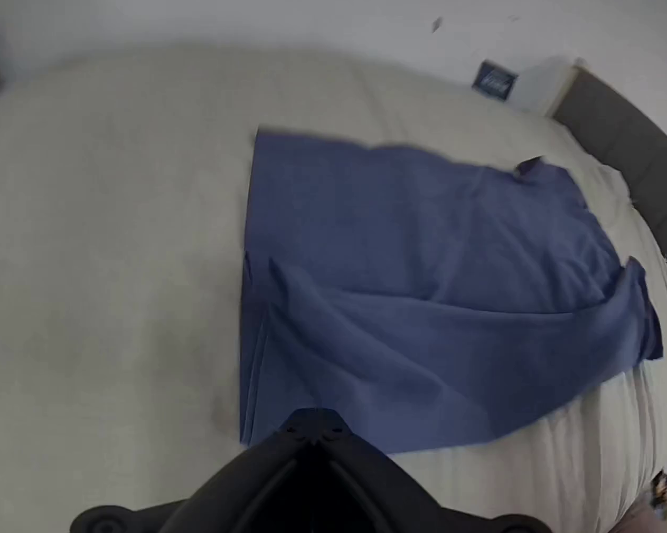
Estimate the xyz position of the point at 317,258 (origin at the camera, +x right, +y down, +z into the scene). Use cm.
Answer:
(-1.3, -0.7, 24.7)

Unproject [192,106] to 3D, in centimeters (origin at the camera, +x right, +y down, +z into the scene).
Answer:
(-20.1, -23.7, 36.6)

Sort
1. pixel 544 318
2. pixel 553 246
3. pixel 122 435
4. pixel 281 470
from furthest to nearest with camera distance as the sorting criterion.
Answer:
pixel 553 246, pixel 544 318, pixel 122 435, pixel 281 470

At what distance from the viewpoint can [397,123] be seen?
0.447m

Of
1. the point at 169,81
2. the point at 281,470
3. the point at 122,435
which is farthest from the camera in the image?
the point at 169,81

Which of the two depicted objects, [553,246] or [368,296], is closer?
[368,296]

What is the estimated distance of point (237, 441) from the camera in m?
0.157

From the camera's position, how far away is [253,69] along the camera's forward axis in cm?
49.6

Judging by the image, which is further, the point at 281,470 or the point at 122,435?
the point at 122,435

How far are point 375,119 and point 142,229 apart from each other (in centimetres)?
37.1

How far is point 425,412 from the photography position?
19.3 centimetres

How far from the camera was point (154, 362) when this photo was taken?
0.171 metres

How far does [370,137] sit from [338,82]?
22.2 centimetres

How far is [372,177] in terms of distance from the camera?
1.074 feet

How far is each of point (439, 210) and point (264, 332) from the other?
233mm

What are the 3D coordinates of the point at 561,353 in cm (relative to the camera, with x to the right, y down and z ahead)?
(24.6, 8.8, 25.2)

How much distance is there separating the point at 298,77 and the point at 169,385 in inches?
21.84

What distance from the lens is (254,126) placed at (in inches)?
13.93

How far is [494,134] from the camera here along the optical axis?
55.3cm

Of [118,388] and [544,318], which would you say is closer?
[118,388]

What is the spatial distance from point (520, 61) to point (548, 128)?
31.3 centimetres

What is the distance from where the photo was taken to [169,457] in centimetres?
14.0

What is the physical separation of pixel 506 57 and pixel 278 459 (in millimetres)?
1299
